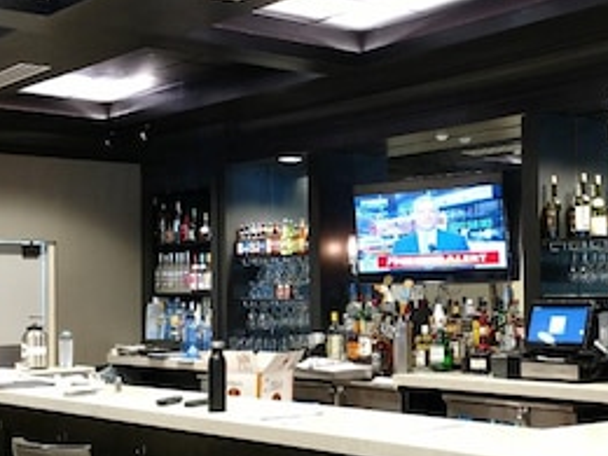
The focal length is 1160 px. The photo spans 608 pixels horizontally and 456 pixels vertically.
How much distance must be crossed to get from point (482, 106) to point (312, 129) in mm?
1594

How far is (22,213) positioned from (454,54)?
404cm

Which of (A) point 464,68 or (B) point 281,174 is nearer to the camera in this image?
(A) point 464,68

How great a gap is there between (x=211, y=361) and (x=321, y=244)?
3537 mm

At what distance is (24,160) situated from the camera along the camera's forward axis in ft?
29.1

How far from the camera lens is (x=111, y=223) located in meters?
9.25

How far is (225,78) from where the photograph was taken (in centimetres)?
751

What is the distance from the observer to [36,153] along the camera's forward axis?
889 cm

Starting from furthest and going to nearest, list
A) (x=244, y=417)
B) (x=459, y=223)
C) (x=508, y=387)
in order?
(x=459, y=223), (x=508, y=387), (x=244, y=417)

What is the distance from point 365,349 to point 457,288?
0.73 meters

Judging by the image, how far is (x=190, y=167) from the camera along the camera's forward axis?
881 centimetres

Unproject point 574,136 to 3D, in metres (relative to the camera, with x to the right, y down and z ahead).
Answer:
(1.46, -0.49, 6.18)

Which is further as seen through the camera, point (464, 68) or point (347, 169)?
point (347, 169)

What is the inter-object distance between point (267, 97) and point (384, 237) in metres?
1.17

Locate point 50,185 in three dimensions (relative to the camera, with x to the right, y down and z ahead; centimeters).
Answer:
(-188, -31, 896)

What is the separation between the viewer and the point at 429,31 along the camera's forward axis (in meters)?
5.97

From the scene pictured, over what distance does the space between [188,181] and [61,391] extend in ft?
12.3

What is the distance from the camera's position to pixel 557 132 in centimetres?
613

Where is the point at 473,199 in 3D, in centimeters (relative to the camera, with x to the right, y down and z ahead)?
(100, -17, 680)

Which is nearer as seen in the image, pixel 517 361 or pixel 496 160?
pixel 517 361

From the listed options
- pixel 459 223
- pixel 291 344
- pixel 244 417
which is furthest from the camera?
pixel 291 344

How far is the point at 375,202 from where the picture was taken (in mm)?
7494

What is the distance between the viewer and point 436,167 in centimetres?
840
